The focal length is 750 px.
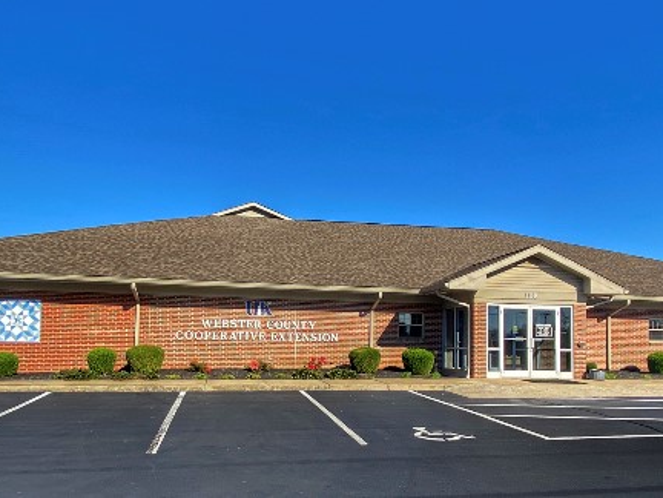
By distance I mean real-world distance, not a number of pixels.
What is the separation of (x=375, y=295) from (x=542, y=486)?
14.6 meters

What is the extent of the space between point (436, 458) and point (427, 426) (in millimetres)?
2648

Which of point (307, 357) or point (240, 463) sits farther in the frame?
point (307, 357)

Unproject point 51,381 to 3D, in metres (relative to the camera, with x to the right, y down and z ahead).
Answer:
(-6.53, 3.10, 17.68)

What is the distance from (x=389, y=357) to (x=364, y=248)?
488cm

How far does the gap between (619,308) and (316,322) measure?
9574mm

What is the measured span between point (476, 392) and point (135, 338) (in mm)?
9449

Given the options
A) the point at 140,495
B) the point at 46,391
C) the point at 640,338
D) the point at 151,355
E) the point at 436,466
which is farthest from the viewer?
the point at 640,338

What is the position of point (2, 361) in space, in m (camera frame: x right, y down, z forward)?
(-8.16, 2.80, 18.84)

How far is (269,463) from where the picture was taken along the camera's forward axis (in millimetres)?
8473

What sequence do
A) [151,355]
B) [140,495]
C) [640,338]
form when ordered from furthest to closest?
[640,338]
[151,355]
[140,495]

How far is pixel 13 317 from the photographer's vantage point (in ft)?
66.0

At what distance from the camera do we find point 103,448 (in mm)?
9293

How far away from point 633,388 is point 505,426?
28.2 ft

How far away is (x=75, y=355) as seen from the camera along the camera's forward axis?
20363mm

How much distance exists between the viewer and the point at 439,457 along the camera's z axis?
891 cm

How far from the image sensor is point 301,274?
22.0 meters

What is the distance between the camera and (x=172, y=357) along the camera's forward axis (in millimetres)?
21033

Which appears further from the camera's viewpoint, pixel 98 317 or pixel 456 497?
pixel 98 317

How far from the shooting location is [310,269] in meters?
22.6

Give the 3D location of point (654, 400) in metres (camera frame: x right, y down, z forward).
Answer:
(7.03, 3.29, 16.06)

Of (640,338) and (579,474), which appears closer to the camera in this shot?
(579,474)

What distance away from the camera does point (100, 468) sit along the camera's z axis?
8117mm
